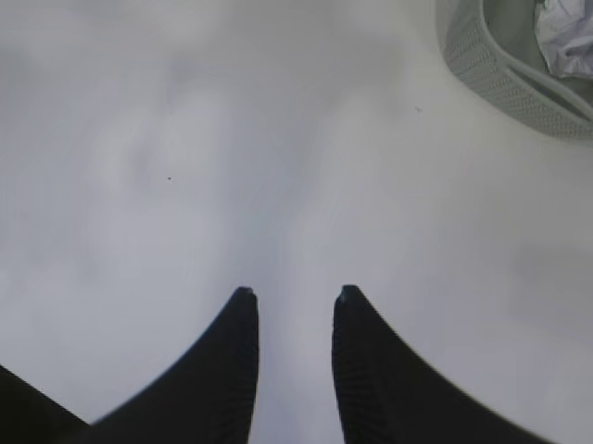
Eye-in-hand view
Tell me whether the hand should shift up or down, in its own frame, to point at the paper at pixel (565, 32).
Up.
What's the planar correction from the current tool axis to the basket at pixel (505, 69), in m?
Right: 0.128 metres / up: 0.033 metres.
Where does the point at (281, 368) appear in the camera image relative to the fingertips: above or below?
Below.
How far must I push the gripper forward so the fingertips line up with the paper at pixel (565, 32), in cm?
24.9 centimetres.
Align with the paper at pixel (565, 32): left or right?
Right.
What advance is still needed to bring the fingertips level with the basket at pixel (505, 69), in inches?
7.0 inches.
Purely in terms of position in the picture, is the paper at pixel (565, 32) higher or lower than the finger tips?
Higher.
